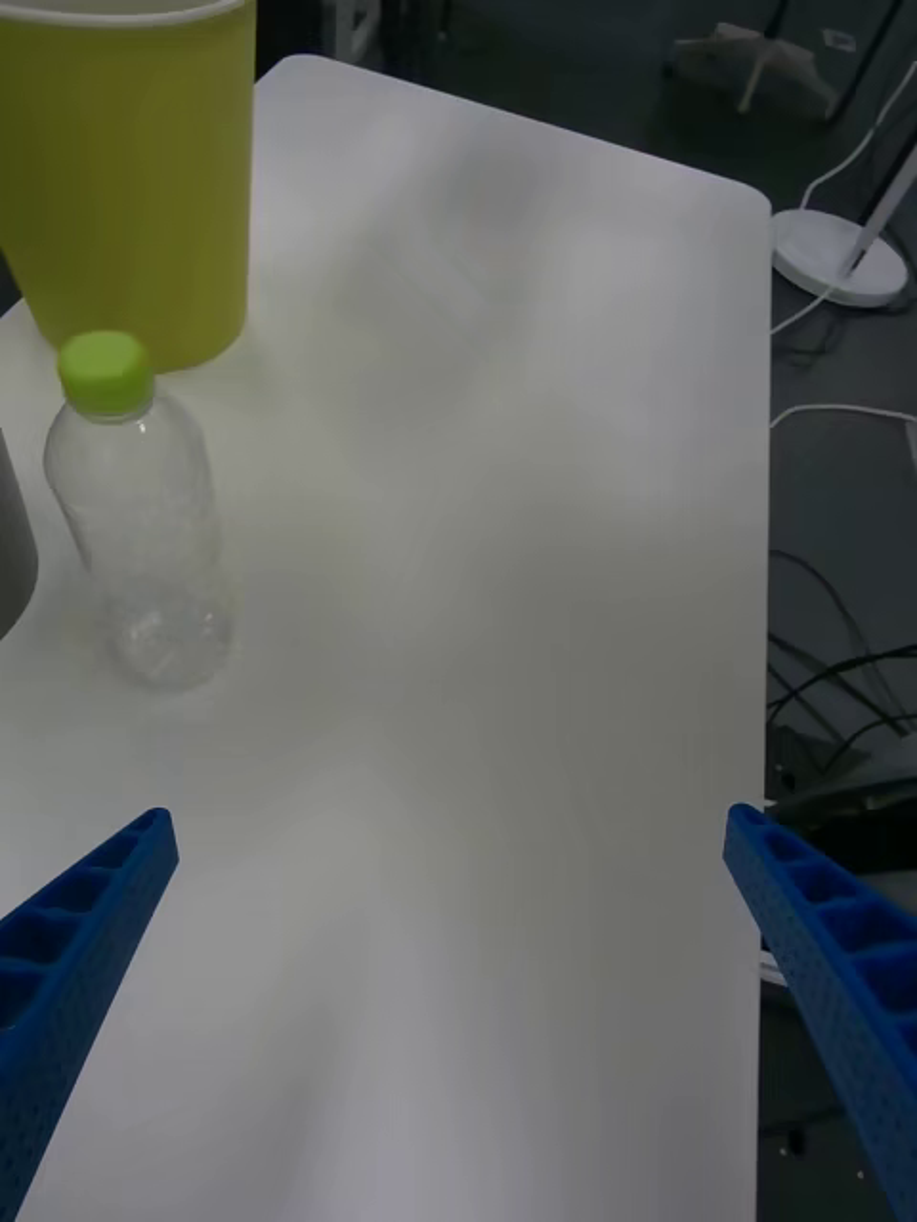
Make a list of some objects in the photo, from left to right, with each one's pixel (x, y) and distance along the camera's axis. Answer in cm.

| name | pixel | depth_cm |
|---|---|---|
| clear plastic bottle | [127, 466] | 28.7 |
| yellow-green bucket | [127, 125] | 40.4 |
| black cable | [799, 356] | 204.3 |
| white round stand base | [810, 247] | 226.1 |
| black cable | [814, 663] | 146.4 |
| black cable | [858, 640] | 151.3 |

